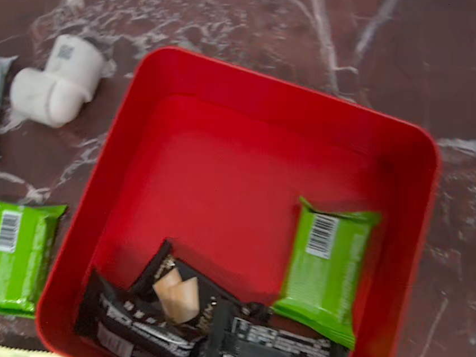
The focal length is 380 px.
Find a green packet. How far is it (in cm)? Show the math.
Position in the image: (329, 271)
Edge pixels: (288, 265), (359, 280)
Apparent span = √((359 − 288)² + (280 − 265)²) = 73 px
True span ≈ 4.5 cm
Distance from the camera = focal length × true span ÷ apparent span = 380 × 4.5 ÷ 73 = 23.4 cm
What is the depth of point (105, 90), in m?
0.300
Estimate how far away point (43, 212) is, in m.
0.268
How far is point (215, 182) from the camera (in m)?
0.274
